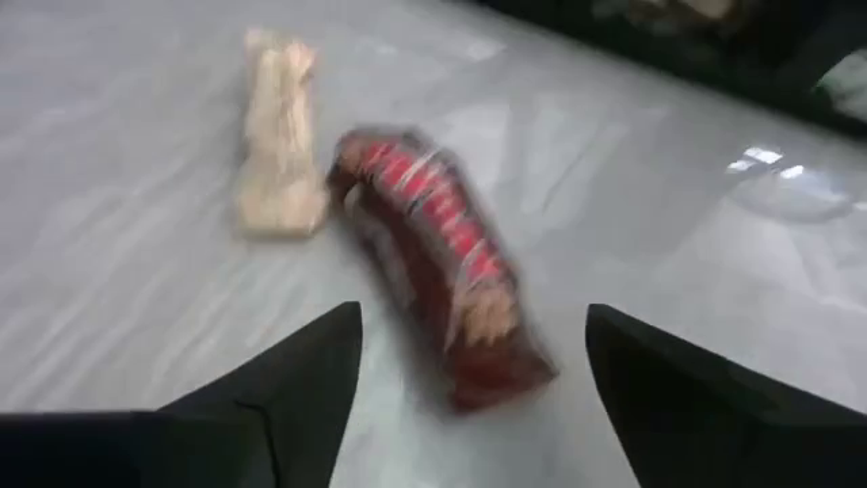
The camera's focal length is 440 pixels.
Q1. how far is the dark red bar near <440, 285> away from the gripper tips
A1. Around 0.5 in.

